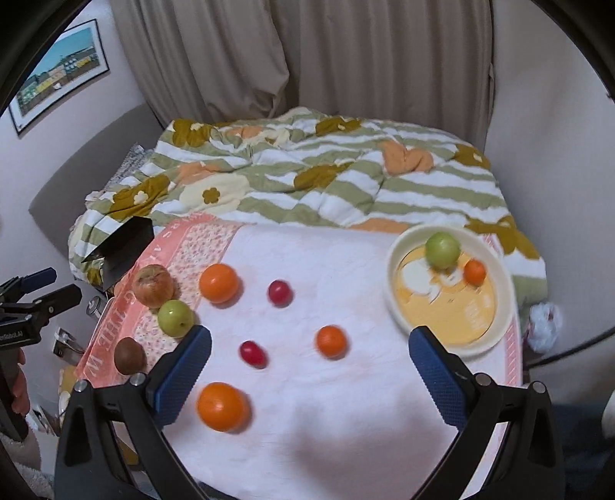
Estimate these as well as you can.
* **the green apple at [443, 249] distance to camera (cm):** 27.9
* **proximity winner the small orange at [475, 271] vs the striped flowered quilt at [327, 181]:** small orange
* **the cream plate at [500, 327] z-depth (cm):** 21.9
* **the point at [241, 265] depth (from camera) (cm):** 36.4
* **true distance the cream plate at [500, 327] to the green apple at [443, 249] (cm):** 13.4
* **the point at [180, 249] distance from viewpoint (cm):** 40.5
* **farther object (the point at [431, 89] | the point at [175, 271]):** point at [431, 89]
